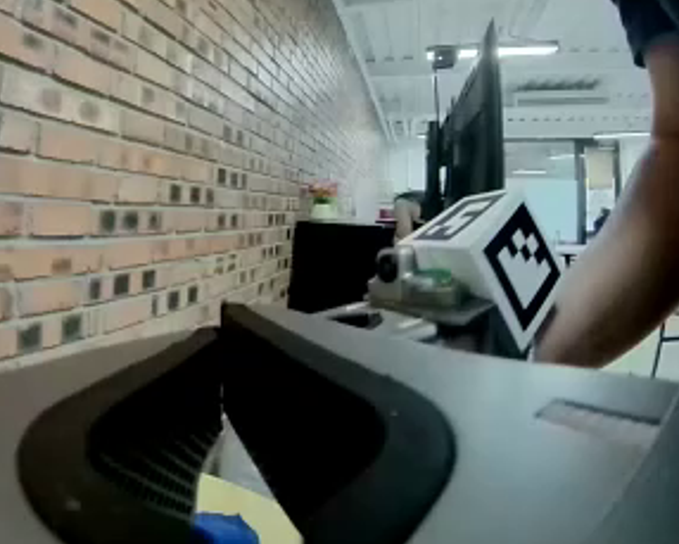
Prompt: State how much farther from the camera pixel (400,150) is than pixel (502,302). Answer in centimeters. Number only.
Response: 422.6

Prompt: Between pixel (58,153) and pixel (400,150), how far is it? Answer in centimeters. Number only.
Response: 440.2

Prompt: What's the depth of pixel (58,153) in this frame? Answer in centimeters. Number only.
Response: 40.1

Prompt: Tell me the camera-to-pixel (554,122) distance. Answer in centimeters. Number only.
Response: 467.8

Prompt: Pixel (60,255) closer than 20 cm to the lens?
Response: No.

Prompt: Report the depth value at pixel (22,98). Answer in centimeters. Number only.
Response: 31.5

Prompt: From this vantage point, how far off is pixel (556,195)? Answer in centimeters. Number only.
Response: 482.6

